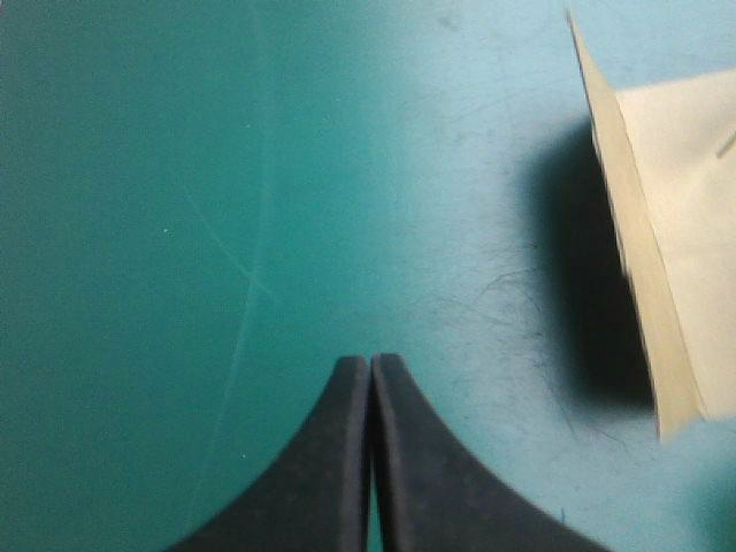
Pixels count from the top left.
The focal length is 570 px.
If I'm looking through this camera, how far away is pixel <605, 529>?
0.282 m.

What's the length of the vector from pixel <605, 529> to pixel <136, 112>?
0.354 m.

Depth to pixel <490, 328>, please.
0.308 m.

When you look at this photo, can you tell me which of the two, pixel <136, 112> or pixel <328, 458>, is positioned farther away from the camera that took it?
Pixel <136, 112>.

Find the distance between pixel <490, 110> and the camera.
0.335 m.

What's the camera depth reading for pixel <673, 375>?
0.262 m.

